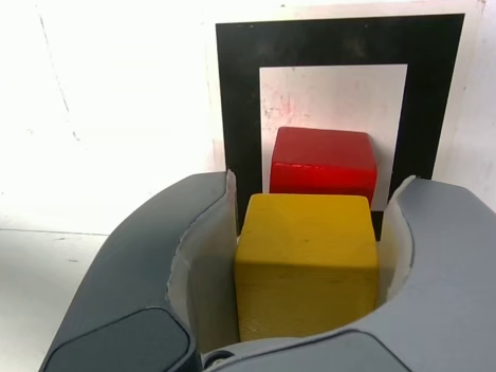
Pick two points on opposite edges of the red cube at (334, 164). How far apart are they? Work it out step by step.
Real span ≈ 4.0 cm
Edge pixels: (272, 157), (378, 169)
Span in the image = √((378 − 272)² + (169 − 157)²) = 107 px
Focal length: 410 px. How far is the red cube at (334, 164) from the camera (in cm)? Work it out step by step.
Depth = focal length × real span ÷ span in the image = 410 × 4.0 ÷ 107 = 15.3 cm
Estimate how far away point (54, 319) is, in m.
0.29
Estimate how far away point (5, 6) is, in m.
0.18
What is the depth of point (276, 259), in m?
0.12
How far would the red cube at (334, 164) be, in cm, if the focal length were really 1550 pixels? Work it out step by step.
Depth = focal length × real span ÷ span in the image = 1550 × 4.0 ÷ 107 = 57.9 cm
